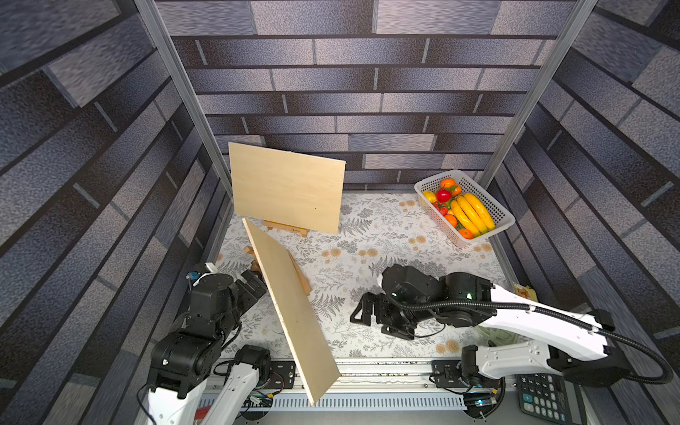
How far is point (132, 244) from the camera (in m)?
0.675
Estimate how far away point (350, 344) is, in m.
0.816
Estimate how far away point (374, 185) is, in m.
1.252
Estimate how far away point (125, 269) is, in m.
0.654
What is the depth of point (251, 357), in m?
0.659
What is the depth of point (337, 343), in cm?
81.6
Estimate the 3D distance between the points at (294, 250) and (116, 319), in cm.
55.5
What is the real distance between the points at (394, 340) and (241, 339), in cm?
49.1
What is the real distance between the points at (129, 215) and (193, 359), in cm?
48.6
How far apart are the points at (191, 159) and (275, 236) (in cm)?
42.0
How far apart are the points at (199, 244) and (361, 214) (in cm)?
66.9
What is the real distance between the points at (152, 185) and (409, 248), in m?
0.901
